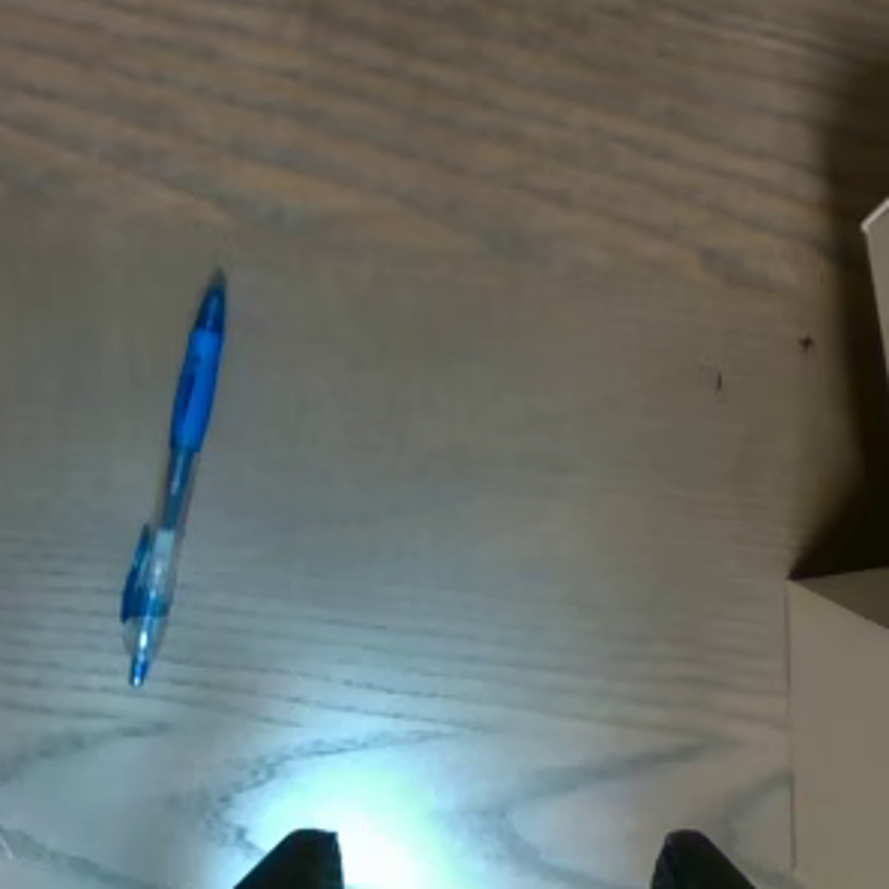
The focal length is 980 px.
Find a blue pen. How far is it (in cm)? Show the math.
Position in the image: (175, 474)
Endpoints: (129, 667), (225, 281)
Apparent span = √((225 - 129)² + (667 - 281)²) = 398 px
Physical span ≈ 14.2 cm
Depth = focal length × physical span / apparent span = 980 × 14.2 / 398 = 35.0 cm
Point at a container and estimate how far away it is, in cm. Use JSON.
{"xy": [863, 761], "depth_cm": 35.1}
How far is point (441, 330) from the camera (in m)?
0.350
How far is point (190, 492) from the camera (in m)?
0.344
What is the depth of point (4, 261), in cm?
31.9
